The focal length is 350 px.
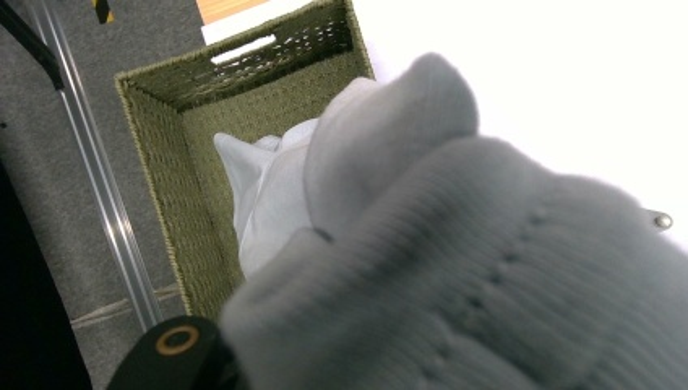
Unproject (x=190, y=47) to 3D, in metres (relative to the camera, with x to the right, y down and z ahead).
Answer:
(-0.495, -0.474, 1.128)

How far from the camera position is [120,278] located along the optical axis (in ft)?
3.82

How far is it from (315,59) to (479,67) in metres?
0.21

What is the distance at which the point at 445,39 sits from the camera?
449 mm

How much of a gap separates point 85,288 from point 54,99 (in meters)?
0.64

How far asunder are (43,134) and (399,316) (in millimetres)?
1525

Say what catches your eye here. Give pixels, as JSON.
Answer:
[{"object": "white cloth", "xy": [262, 186]}, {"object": "slot handle", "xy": [245, 49]}]

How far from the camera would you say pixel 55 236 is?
1.18 m

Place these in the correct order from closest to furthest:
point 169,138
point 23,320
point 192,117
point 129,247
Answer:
point 169,138, point 192,117, point 23,320, point 129,247

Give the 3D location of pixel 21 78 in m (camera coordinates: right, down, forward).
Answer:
(-1.078, -0.389, 1.171)

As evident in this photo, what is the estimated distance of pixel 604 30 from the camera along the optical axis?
1.425 ft

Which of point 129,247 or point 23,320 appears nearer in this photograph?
point 23,320

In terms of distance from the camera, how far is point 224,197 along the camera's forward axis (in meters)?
0.47

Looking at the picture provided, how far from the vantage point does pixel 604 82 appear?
43.6 centimetres

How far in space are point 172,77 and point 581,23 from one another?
0.50 metres

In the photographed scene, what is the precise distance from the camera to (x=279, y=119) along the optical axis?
0.46 metres

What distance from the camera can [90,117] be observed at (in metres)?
1.15

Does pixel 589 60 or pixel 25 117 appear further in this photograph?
pixel 25 117
